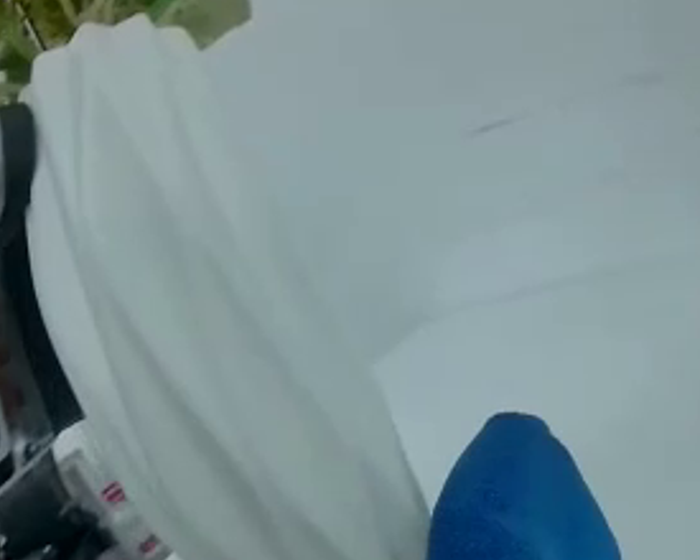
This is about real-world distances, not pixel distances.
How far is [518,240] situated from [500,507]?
0.64 metres

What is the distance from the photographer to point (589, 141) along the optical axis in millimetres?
573

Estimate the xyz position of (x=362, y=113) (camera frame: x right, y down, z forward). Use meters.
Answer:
(0.013, -0.309, 0.751)

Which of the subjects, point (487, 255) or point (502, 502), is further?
point (487, 255)

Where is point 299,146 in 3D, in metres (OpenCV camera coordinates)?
(-0.106, -0.267, 0.830)

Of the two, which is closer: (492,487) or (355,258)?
(492,487)

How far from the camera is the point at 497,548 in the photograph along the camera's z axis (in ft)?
0.25

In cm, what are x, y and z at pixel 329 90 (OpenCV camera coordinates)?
(-5.0, -36.0, 77.4)

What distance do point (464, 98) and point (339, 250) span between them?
369 mm

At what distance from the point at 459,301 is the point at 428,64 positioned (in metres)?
0.43

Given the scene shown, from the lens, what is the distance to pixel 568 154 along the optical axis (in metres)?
0.59

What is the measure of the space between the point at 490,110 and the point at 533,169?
0.402 feet

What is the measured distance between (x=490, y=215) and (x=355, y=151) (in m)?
0.28

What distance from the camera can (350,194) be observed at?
0.80m

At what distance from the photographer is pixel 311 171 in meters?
0.83

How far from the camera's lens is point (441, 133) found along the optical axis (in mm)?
689

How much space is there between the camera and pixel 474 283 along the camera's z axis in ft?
2.33

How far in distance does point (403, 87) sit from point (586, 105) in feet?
1.02

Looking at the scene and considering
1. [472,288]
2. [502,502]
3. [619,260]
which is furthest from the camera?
[472,288]

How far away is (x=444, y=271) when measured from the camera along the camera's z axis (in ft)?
2.41

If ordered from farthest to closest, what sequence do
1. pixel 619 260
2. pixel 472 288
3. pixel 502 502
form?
1. pixel 472 288
2. pixel 619 260
3. pixel 502 502

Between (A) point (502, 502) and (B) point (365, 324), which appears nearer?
(A) point (502, 502)

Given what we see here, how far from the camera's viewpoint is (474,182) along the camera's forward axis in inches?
26.66
